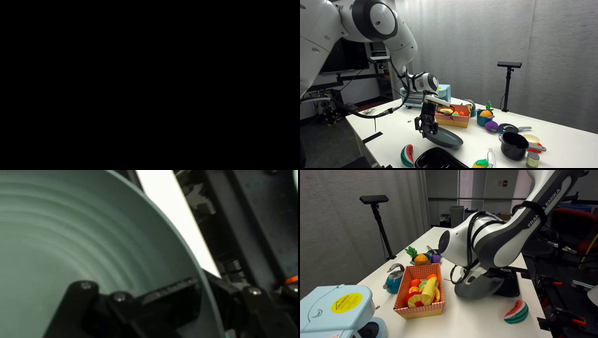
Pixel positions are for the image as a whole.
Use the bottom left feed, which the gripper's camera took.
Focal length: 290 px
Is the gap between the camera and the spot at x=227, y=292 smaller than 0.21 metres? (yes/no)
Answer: yes
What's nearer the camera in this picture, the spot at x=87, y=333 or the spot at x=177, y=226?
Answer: In this photo, of the spot at x=87, y=333 and the spot at x=177, y=226, the one closer to the camera is the spot at x=87, y=333.
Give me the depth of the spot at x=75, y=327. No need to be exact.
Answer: The distance between the lens and the spot at x=75, y=327 is 0.10 metres.
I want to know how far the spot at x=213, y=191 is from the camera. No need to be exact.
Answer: The spot at x=213, y=191 lies at roughly 0.38 metres from the camera.
